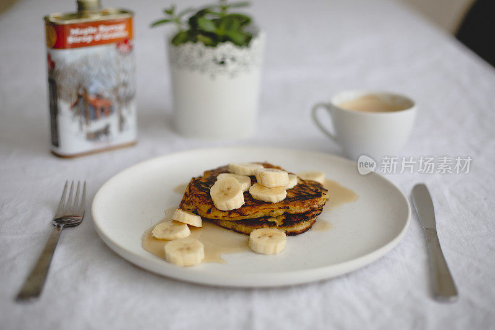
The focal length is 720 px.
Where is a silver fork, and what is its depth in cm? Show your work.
Position in the image: (60, 223)
Opposite edges: (24, 299), (85, 181)
Span in the image = √((85 − 24)² + (299 − 181)²) = 133 px
Physical span ≈ 11.2 cm
Depth = focal length × physical span ÷ span in the image = 720 × 11.2 ÷ 133 = 60.6 cm
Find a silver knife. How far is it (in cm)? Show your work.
Position in the image: (434, 246)
Opposite edges: (417, 184), (447, 301)
Span in the image = √((447 − 417)² + (301 − 184)²) = 121 px
Physical span ≈ 10.2 cm
Depth = focal length × physical span ÷ span in the image = 720 × 10.2 ÷ 121 = 60.7 cm
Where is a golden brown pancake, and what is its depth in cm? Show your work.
Position in the image: (255, 208)
Opposite edges: (182, 200), (320, 210)
Span in the image = √((320 − 182)² + (210 − 200)²) = 138 px
Physical span ≈ 12.1 cm
Depth = focal length × physical span ÷ span in the image = 720 × 12.1 ÷ 138 = 63.1 cm
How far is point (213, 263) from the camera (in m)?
0.582
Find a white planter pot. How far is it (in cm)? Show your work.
Position in the image: (216, 88)
Opposite edges: (198, 137), (232, 44)
Span in the image = √((232 − 198)² + (137 − 44)²) = 99 px
Physical span ≈ 11.7 cm
Depth = focal length × physical span ÷ span in the image = 720 × 11.7 ÷ 99 = 85.1 cm
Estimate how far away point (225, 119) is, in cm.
86.8
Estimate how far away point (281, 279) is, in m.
0.554
